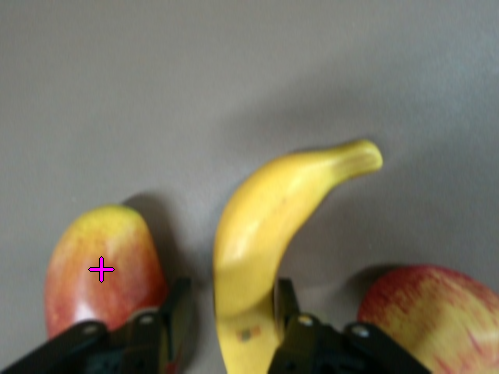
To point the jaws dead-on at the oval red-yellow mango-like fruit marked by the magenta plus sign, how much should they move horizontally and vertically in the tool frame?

6.1 cm left, then 2.6 cm up

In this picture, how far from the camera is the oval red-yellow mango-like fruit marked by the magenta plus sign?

14.4 cm

